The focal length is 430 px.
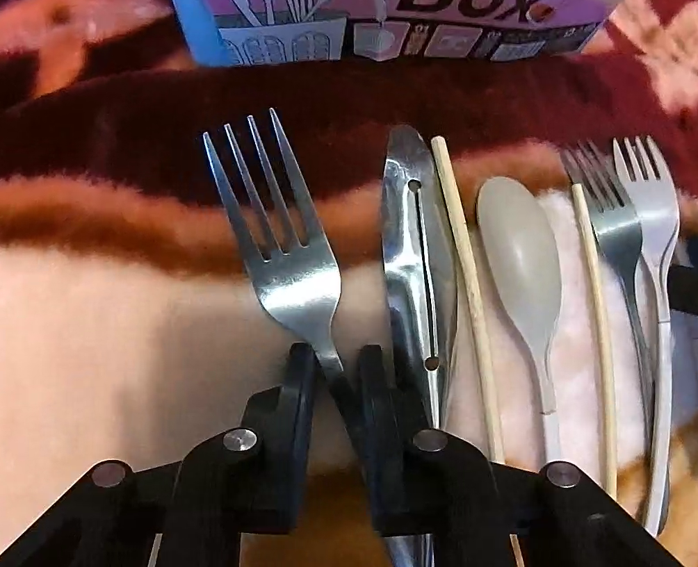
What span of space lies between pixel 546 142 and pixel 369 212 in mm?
78

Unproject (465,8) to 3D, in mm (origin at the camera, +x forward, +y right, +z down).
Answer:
(116, 39, -89)

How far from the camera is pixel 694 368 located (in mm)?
139

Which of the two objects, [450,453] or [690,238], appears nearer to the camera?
[450,453]

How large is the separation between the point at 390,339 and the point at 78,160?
0.397ft

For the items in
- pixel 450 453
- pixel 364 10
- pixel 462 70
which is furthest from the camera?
pixel 462 70

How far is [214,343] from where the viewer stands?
4.79 inches

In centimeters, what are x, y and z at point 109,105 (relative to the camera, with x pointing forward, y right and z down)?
(12.7, -8.6, -6.2)

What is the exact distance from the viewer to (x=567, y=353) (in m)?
0.133

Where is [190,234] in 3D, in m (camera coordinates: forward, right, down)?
(0.125, -0.049, -0.015)

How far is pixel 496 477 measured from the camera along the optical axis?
74mm

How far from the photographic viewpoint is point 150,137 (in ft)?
0.418

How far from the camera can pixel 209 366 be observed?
0.121 meters

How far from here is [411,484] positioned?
0.075m

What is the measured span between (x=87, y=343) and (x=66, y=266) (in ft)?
0.087

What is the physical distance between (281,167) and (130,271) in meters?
0.058

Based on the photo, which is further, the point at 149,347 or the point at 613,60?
the point at 613,60

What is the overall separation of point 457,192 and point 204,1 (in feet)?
0.333

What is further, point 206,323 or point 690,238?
point 690,238

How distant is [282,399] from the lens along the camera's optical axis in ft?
0.317

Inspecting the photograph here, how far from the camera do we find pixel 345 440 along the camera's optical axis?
0.122 metres

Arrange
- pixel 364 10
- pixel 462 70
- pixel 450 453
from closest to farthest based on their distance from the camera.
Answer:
pixel 450 453 < pixel 364 10 < pixel 462 70

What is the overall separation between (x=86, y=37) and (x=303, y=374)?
0.174 meters
